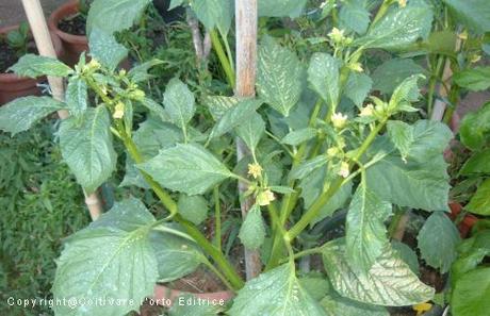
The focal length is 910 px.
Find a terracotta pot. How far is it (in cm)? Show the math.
Position in the image: (174, 294)
Edges: (153, 295), (232, 297)
Span in pixels = sqrt((232 - 153)**2 + (297 - 295)**2) = 79 px
Physical span ~ 14.9 cm
Depth = focal length * physical span / span in pixels = 910 * 14.9 / 79 = 171.6 cm
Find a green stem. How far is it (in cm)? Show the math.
Position in the image: (217, 218)
Edges: (216, 185), (219, 250)
Span in pixels = sqrt((219 - 216)**2 + (250 - 185)**2) = 65 px
Physical span ~ 11.1 cm
Depth = focal length * physical span / span in pixels = 910 * 11.1 / 65 = 155.4 cm
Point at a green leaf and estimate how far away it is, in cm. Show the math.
Position in the image: (377, 280)
Edges: (324, 263), (431, 297)
Span in pixels = sqrt((431 - 324)**2 + (297 - 263)**2) = 112 px
Physical span ~ 18.1 cm
Depth = focal length * physical span / span in pixels = 910 * 18.1 / 112 = 147.1 cm
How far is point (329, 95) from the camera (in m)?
1.34
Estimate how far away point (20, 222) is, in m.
2.04
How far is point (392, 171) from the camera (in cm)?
146.8
